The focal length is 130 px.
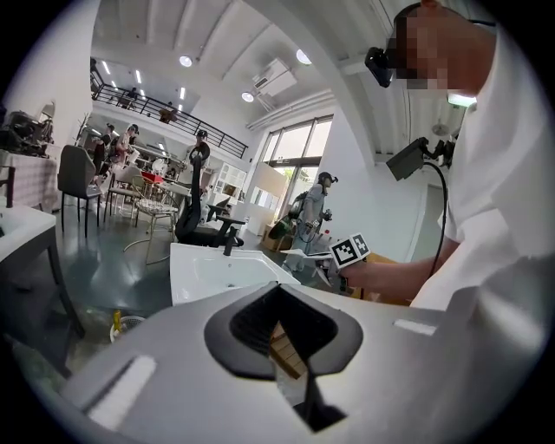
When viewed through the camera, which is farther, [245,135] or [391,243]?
[245,135]

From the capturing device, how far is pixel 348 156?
104.99 inches

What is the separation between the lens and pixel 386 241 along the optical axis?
182.4cm

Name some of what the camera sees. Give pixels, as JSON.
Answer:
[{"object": "sink", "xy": [208, 269]}]

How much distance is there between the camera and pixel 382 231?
190.1 centimetres

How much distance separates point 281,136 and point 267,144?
2.534 feet

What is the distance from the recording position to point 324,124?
371.9cm

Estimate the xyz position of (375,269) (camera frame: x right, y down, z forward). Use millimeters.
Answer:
(247, 124, 275)

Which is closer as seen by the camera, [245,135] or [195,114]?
[195,114]

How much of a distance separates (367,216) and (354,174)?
3.187 feet

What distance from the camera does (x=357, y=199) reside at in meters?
2.363

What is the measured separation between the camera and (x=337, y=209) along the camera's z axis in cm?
262.1

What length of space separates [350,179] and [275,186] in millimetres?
1774

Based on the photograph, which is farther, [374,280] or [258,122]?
[258,122]

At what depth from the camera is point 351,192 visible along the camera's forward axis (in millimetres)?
2481

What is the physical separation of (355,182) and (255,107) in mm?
5665

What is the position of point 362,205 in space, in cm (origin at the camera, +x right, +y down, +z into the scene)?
(165.6, -29.6, 226.4)

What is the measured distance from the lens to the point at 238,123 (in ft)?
16.119
